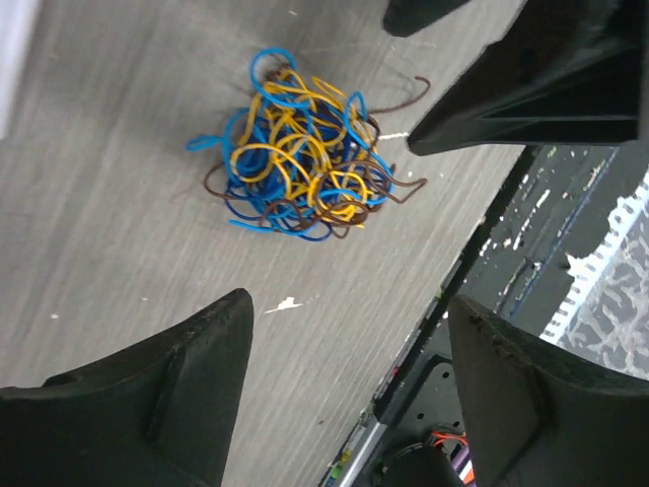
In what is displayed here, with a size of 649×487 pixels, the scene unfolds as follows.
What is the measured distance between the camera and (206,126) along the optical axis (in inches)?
9.15

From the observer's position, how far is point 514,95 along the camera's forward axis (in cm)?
11.5

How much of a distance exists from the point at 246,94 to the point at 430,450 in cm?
29.1

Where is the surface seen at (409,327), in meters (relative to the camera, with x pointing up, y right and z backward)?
(-0.062, 0.063, -0.320)

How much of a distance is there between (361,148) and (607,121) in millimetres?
103

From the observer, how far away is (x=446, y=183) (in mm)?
285

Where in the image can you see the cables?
(296, 188)

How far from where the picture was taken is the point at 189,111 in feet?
0.747

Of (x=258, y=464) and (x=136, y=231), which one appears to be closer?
(x=136, y=231)

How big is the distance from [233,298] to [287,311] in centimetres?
15.2

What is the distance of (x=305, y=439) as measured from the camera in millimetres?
330

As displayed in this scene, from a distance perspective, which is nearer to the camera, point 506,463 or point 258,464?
point 506,463

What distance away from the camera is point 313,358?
0.305 metres

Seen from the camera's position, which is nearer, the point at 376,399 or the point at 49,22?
the point at 49,22

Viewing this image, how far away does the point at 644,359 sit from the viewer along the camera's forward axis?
41.3 centimetres

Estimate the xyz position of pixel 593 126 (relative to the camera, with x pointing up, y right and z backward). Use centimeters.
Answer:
(3.9, 9.0, -13.9)

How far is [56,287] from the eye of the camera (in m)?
0.241

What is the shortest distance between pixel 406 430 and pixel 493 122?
276 mm
